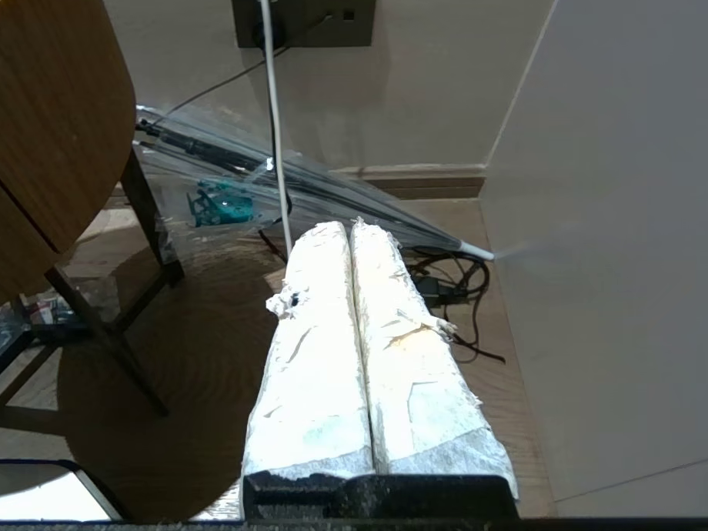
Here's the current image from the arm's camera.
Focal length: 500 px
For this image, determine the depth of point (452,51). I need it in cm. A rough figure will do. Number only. 67
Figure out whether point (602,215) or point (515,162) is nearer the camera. point (602,215)
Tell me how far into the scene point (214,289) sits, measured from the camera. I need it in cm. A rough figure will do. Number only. 83
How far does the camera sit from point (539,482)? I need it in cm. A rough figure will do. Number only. 69
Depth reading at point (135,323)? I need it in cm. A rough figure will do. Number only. 79
